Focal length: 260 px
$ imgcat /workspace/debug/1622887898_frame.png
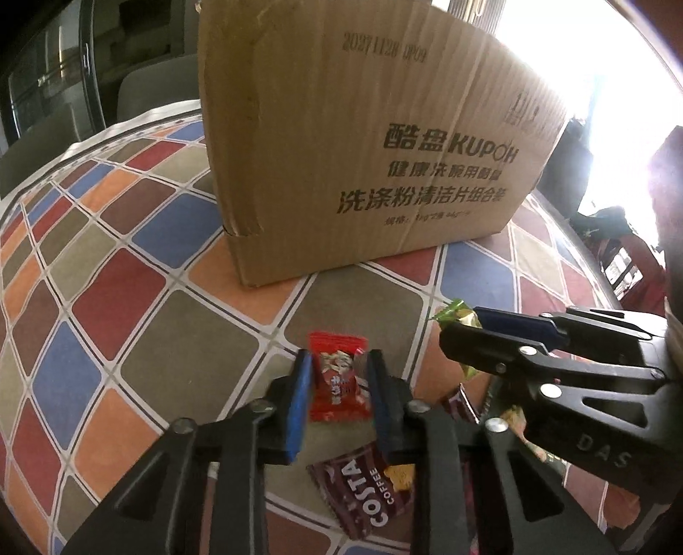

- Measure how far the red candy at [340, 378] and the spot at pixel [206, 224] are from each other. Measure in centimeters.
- 14.6 cm
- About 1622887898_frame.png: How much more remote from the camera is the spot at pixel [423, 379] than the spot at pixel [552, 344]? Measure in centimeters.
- 3.8 cm
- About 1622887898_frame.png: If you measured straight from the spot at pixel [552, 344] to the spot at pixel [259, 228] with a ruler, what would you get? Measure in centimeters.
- 15.0 cm
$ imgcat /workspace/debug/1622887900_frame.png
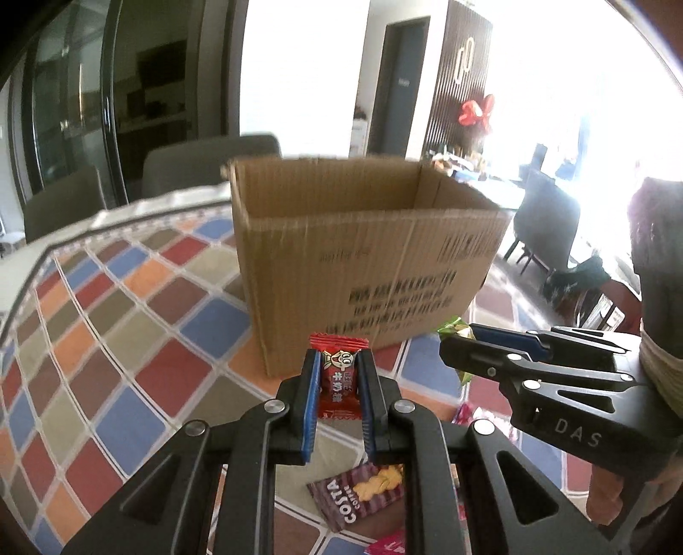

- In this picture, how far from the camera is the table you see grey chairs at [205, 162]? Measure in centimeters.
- 53.0 cm
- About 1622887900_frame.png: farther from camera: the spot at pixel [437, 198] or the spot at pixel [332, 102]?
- the spot at pixel [332, 102]
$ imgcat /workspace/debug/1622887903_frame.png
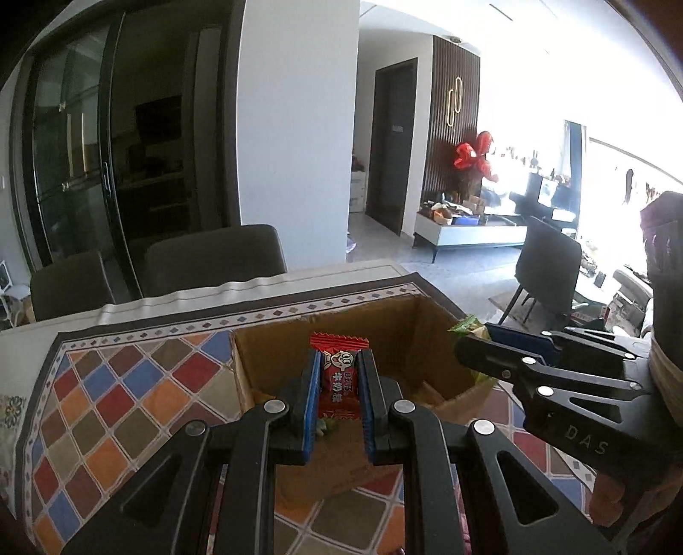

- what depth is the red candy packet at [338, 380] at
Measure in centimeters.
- 11.7 cm
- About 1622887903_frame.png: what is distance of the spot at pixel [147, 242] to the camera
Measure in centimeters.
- 254.8 cm
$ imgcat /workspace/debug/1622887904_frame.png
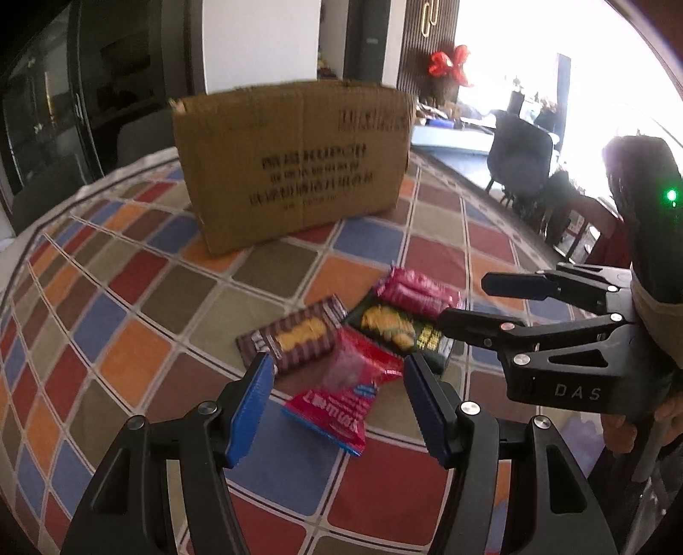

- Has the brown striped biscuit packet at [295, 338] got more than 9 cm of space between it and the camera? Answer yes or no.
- yes
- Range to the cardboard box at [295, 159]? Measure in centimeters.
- 20.8 cm
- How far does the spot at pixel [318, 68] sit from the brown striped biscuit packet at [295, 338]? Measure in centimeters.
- 395.9 cm
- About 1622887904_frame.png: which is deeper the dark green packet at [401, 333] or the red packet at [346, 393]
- the dark green packet
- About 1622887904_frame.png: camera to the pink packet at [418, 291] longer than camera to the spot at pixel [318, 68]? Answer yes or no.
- no
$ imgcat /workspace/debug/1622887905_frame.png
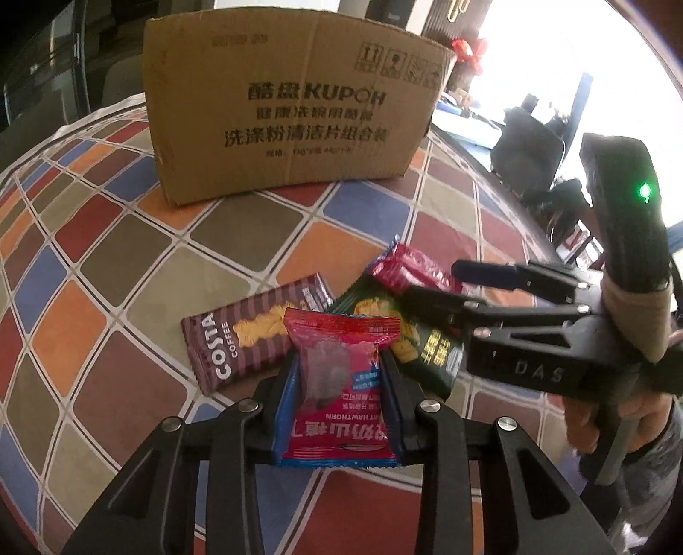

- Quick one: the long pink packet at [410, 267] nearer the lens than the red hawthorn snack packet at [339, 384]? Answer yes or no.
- no
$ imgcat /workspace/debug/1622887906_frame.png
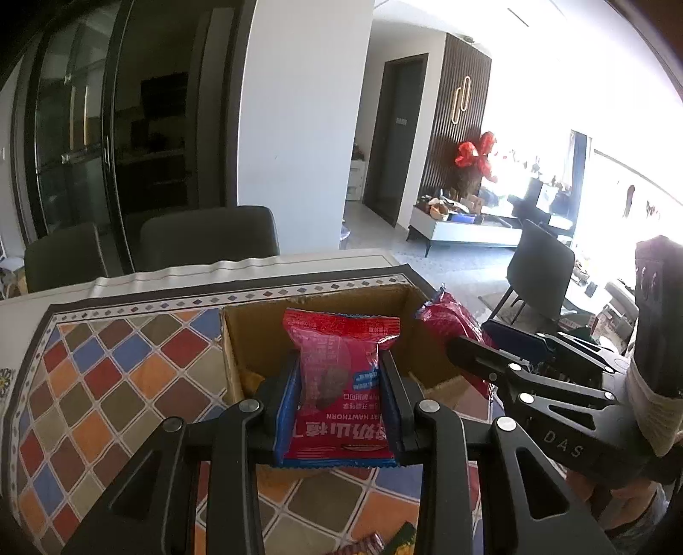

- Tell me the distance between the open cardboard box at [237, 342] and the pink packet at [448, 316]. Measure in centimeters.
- 21.7 cm
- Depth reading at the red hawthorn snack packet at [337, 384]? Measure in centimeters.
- 10.6 cm
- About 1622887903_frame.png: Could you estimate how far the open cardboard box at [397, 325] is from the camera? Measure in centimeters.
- 32.2 cm
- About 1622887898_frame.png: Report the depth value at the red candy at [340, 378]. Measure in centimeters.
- 11.5 cm
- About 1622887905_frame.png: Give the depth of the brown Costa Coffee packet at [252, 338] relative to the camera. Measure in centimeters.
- 13.2 cm
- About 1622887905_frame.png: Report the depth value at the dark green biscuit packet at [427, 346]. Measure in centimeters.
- 14.1 cm
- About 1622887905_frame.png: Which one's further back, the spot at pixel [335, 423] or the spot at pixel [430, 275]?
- the spot at pixel [430, 275]
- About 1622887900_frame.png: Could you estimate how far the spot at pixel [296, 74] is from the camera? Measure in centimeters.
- 93.9 cm
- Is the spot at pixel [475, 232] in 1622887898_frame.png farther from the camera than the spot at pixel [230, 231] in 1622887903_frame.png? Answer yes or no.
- no
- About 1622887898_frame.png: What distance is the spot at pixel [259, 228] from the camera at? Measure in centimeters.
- 10.8 cm
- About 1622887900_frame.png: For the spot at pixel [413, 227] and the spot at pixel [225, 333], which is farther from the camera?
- the spot at pixel [225, 333]
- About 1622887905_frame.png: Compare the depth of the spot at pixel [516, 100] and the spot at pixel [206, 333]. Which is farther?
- the spot at pixel [516, 100]
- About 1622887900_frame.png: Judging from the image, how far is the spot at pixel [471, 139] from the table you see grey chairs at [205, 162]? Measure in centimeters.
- 265.5 cm
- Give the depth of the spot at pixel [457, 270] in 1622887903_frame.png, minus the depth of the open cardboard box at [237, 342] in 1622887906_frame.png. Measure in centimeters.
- 202.6 cm
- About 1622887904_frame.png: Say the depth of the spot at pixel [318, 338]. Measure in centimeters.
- 19.2 cm
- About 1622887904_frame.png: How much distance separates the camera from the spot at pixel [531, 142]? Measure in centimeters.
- 84.0 cm
